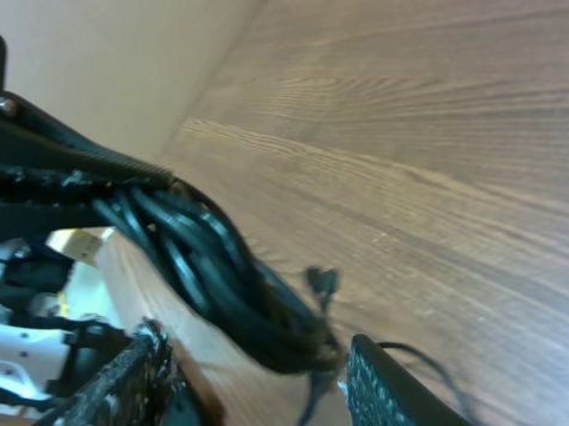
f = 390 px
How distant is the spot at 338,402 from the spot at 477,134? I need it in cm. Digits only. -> 29.9
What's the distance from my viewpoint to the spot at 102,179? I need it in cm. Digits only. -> 11.3
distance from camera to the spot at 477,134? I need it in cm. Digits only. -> 40.2
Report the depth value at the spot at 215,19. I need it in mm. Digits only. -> 953
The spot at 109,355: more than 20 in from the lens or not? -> no
